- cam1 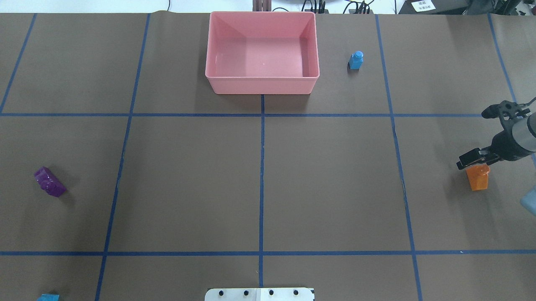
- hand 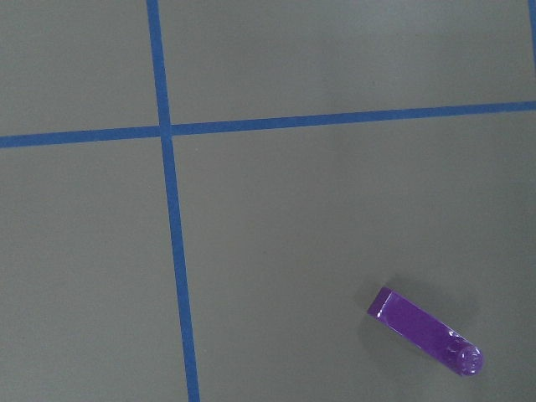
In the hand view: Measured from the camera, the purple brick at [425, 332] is 363 mm away.
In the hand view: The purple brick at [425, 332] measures 31 mm across.
